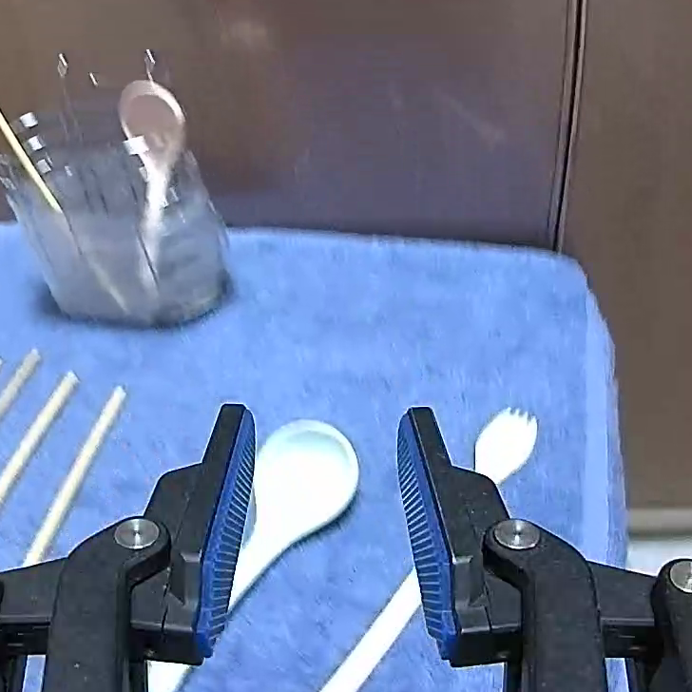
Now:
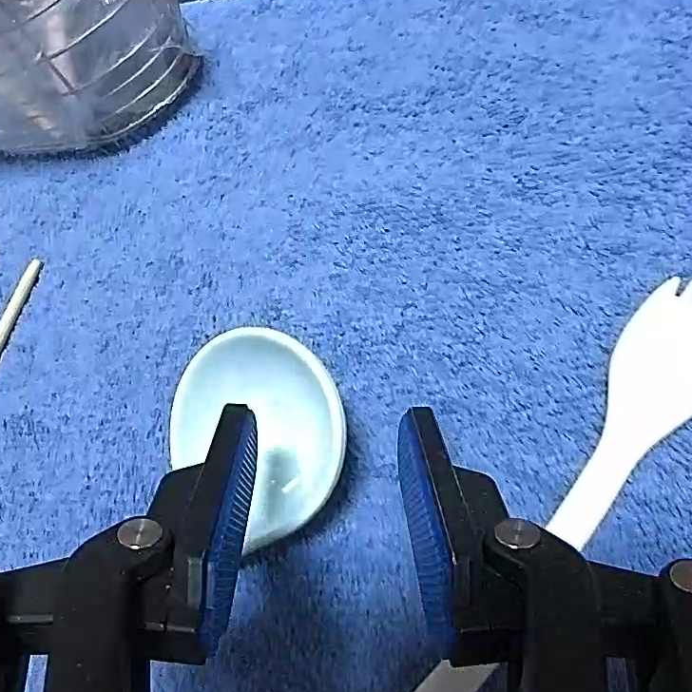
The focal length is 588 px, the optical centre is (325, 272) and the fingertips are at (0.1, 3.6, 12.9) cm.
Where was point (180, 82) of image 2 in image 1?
[217, 288]
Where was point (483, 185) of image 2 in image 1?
[408, 368]
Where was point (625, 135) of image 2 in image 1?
[486, 343]
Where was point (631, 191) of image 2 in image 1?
[487, 371]
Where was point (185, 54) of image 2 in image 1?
[221, 270]
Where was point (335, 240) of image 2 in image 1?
[327, 394]
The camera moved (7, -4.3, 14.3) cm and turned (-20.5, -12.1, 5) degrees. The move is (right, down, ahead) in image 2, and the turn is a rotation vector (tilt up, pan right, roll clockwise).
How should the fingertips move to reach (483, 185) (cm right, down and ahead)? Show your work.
Match in image 1: (408, 368)
Lens distortion: small
With the camera's turn undone = (408, 368) rotated by (20.5, 12.1, -5) degrees = (542, 140)
Disparity in x = 542 - 483 = 59 px
Pixels from centre = 542 - 325 = 217 px
Depth = (focal length · move right - pixels from centre · move ahead) / disparity = (588 · 7 - 217 · 14.3) / 59 = (4116 - 3103.1) / 59 = 1012.9 / 59 = 17.2 cm
Right of the camera ≈ 4.8 cm
Down from the camera ≈ -2.6 cm
From the fingertips = (right, down, depth) - fingertips = (4.8, -2.6, 17.2) - (0.1, 3.6, 12.9) = (4.7, -6.2, 4.3) cm
Would the fingertips close on that exact spot? no
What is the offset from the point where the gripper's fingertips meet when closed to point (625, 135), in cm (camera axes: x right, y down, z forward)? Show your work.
Match in image 1: (486, 343)
Lens distortion: too large to triangulate
Estimated depth ≈ 17.1 cm
Right of the camera ≈ 9.8 cm
Down from the camera ≈ -4.5 cm
From the fingertips = (right, down, depth) - fingertips = (9.8, -4.5, 17.1) - (0.1, 3.6, 12.9) = (9.7, -8.1, 4.2) cm
Would the fingertips close on that exact spot? no
